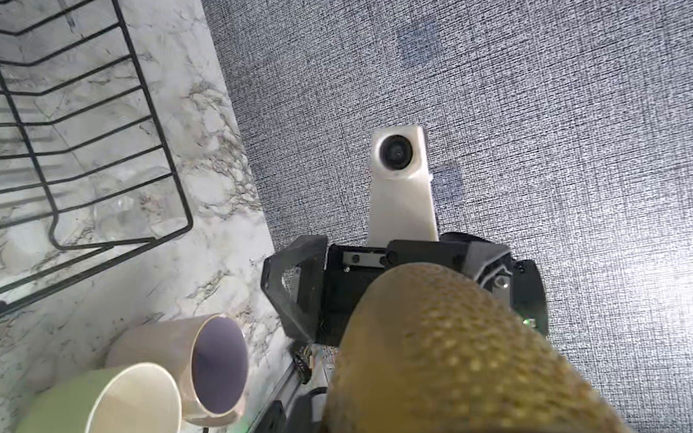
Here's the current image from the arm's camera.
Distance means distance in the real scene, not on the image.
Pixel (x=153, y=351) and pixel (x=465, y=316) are 31.4 cm apart.
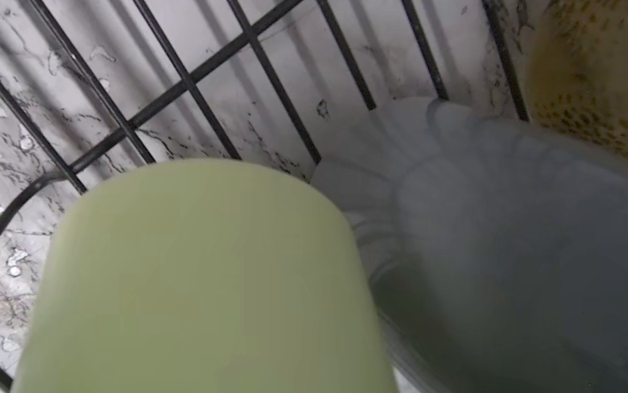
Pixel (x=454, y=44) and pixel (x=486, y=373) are 13.2 cm apart.
